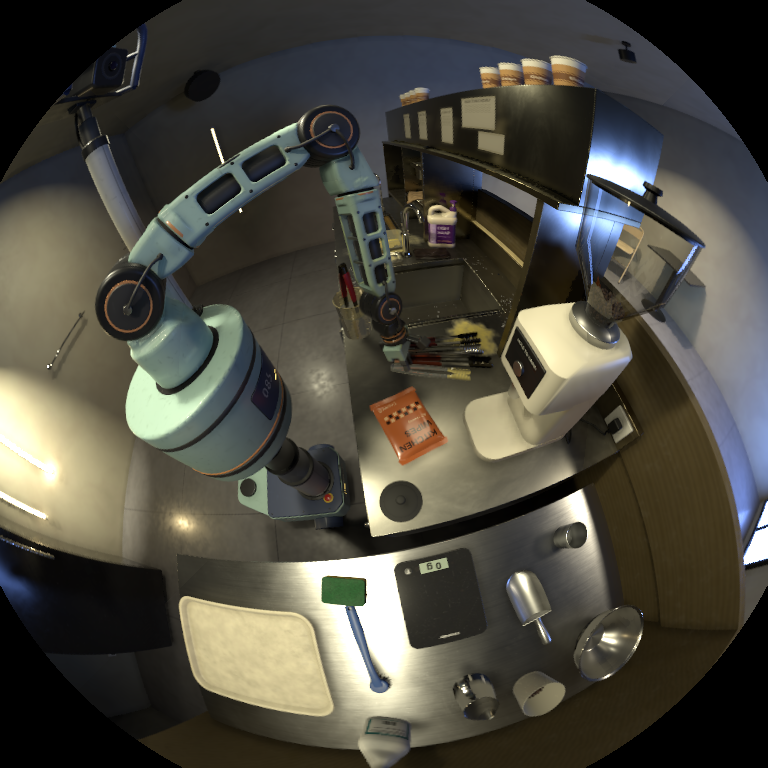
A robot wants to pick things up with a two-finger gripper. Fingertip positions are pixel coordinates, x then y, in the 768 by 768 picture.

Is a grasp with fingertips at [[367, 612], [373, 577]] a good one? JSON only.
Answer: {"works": false, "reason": "slips"}

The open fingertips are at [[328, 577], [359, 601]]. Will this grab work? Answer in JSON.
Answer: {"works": false, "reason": "too_narrow"}

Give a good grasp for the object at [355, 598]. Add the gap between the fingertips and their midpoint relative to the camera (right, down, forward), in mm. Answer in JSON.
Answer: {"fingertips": [[342, 571], [344, 607]], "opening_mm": 88, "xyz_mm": [-89, 451, 444]}

